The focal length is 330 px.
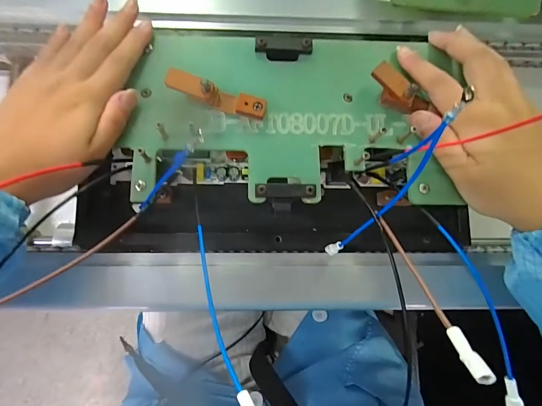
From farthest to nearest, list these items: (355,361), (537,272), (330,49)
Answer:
(355,361)
(330,49)
(537,272)

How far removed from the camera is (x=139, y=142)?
0.792ft

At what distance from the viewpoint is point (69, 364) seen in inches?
37.19

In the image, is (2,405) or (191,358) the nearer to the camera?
(191,358)

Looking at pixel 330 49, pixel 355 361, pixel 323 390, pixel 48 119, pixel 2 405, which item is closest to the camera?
pixel 48 119

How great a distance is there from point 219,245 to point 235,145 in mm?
97

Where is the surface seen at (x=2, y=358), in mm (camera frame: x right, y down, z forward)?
(-803, 462, 926)

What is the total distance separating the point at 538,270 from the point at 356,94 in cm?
17.5

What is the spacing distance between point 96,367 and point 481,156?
1.095m

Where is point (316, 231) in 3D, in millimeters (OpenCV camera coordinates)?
(40, 25, 296)

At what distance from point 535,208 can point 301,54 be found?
19.8 cm

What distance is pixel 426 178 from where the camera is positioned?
0.260 m

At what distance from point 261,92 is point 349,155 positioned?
3.35 inches

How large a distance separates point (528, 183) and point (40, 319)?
1180 millimetres

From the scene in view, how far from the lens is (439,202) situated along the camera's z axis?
0.258 metres

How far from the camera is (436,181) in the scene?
0.259m

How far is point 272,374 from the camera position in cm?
36.8

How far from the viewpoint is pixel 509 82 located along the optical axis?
0.246 m

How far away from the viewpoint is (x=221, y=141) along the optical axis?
24.8 cm

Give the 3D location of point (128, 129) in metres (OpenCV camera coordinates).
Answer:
(-0.108, -0.056, 0.241)

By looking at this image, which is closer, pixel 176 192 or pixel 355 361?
pixel 176 192

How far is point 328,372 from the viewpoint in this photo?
410 millimetres

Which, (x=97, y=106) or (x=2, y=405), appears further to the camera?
(x=2, y=405)
